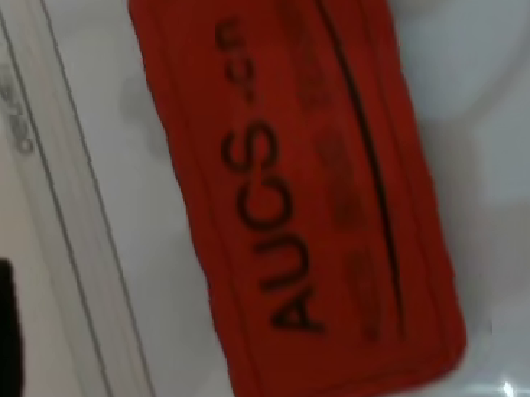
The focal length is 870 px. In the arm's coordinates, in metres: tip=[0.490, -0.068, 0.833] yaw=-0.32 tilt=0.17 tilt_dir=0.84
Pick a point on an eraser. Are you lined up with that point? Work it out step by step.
Eraser: pixel (295, 172)
Going straight down, the gripper lands at: (301, 130)
Gap right in the picture ≈ -0.001 m
Gap up in the picture ≈ -0.009 m
Picture right, in the arm's axes = (cos(yaw), sin(yaw)) = (cos(-0.32), sin(-0.32)) = (0.949, -0.315)
Picture up, in the arm's axes = (-sin(yaw), cos(yaw)) = (0.315, 0.949)
Move = gap right × picture right + gap up × picture up = -0.001 × (0.949, -0.315) + (-0.009) × (0.315, 0.949) = (-0.004, -0.008) m
Goal = tip + move = (0.490, -0.068) + (-0.004, -0.008) = (0.486, -0.076) m
Length of the move = √((-0.004)² + (-0.008)²) = 0.009 m
Lined up (within 0.02 m)? 0.009 < 0.02, so yes
